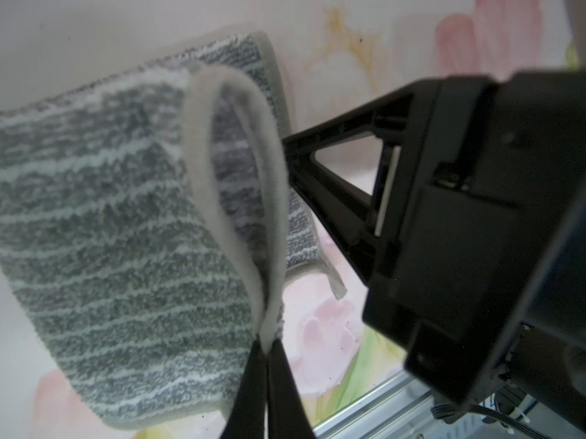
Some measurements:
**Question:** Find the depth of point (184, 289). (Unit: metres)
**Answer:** About 0.090m from the camera.

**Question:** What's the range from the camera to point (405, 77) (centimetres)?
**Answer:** 16.0cm or so.

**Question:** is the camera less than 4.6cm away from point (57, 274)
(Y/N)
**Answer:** N

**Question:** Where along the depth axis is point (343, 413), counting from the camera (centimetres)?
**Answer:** Looks like 21.1cm.

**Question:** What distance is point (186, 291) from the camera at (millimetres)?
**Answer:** About 90mm.

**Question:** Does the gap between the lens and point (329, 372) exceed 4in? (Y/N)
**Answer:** Y

